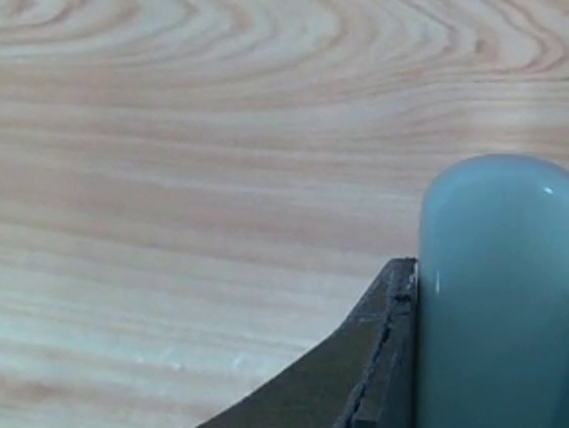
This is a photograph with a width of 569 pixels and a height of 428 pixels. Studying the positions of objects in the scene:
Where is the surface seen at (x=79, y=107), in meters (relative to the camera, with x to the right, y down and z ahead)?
(-0.062, -0.034, 0.297)

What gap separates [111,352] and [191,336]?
0.026 m

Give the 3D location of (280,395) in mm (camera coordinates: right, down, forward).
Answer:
(0, 19, 93)

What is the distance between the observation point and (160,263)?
28.7cm

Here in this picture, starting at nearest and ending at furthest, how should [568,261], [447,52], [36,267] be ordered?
[568,261] < [447,52] < [36,267]

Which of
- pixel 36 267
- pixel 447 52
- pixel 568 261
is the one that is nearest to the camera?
pixel 568 261

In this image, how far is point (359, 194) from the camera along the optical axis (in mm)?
271

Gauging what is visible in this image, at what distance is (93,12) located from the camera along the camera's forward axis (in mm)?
297

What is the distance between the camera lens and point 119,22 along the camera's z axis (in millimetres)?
294

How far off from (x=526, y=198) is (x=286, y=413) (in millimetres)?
51

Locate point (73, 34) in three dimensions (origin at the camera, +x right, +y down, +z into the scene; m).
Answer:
(-0.065, -0.058, 0.298)

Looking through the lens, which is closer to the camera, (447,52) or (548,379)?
(548,379)

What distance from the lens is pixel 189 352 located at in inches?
11.15

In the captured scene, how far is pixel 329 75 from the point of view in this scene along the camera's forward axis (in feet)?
0.903

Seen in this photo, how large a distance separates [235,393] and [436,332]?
0.164 metres

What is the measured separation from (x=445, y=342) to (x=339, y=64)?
0.544ft

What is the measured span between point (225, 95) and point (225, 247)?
1.89 inches

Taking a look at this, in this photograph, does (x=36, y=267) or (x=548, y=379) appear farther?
(x=36, y=267)

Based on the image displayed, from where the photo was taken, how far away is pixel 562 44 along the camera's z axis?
10.05 inches

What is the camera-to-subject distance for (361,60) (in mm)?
273

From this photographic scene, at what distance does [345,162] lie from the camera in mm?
272

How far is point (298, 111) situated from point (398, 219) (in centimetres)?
4.7
